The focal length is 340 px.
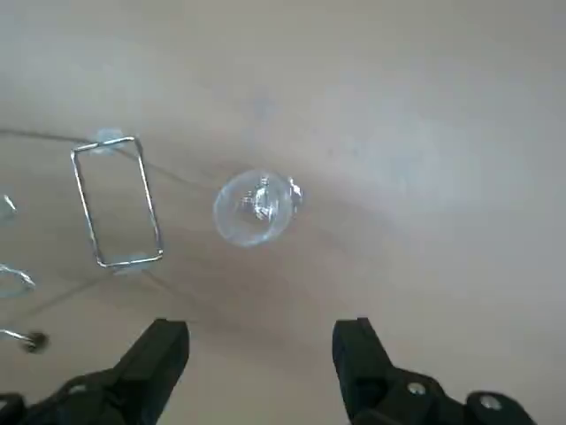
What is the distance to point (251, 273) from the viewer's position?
54.2cm

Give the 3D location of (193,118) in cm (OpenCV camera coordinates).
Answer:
(-14.1, -14.9, 52.1)

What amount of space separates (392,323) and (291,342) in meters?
0.16

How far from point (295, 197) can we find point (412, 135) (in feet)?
0.61

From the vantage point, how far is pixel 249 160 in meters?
0.52

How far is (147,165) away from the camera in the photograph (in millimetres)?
542

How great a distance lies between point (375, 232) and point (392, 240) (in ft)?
0.09

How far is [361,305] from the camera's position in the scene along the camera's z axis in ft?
1.72

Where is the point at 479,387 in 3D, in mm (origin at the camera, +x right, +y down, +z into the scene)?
(294, 259, 514)

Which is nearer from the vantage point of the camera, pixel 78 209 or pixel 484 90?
pixel 484 90

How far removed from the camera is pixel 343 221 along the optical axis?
20.04 inches

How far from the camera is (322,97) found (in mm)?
489

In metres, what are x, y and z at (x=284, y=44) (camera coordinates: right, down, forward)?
(-0.002, -0.245, 0.486)

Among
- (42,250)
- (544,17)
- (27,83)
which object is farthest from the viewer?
(42,250)

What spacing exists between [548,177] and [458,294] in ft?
0.66

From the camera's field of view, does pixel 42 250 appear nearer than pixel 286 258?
No

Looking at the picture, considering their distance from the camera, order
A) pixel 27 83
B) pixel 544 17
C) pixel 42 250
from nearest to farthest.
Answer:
1. pixel 544 17
2. pixel 27 83
3. pixel 42 250

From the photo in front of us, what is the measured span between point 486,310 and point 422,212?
0.17 meters

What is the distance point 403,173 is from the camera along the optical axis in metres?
0.49

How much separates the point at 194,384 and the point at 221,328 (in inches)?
4.69

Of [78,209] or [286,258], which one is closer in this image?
[286,258]

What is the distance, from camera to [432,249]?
495 mm

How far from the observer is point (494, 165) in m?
0.47
